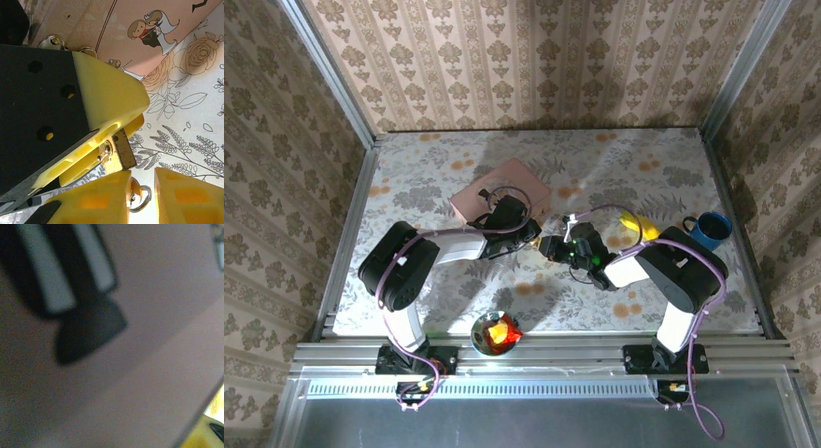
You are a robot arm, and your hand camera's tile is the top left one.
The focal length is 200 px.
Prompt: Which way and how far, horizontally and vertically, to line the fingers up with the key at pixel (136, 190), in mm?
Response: left 3 / down 8

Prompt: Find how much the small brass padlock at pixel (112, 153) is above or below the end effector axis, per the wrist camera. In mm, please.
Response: up 9

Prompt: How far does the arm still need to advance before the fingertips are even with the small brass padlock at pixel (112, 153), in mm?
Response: 7

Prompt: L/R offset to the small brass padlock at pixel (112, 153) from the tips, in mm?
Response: left 14

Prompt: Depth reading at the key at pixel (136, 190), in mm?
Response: 97

